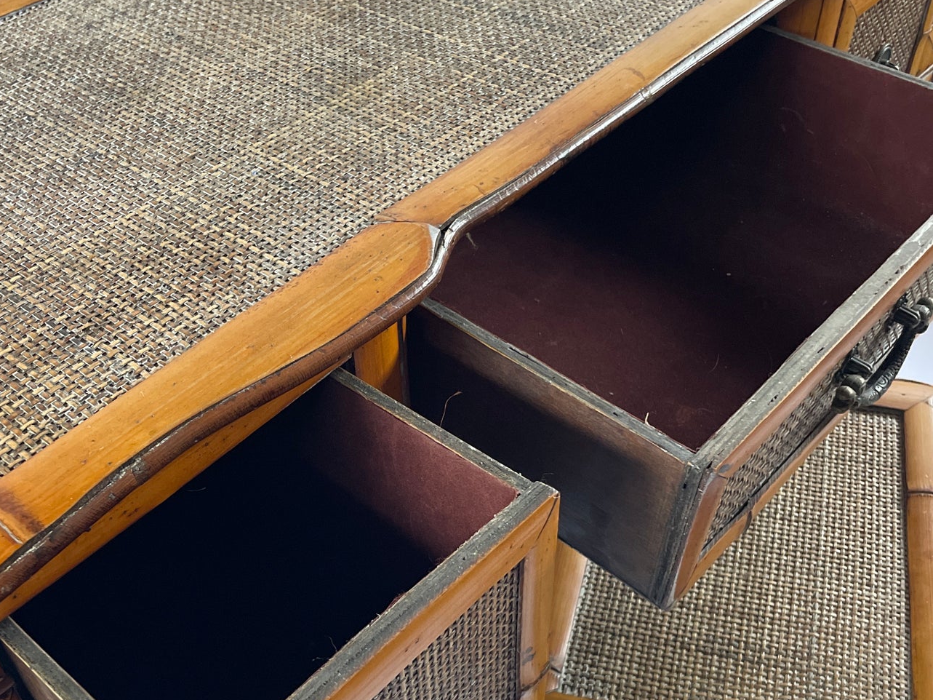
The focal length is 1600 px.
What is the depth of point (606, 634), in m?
1.104
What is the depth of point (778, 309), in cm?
112.3
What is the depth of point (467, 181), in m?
0.817
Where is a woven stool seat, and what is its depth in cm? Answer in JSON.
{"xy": [780, 616], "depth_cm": 111.1}
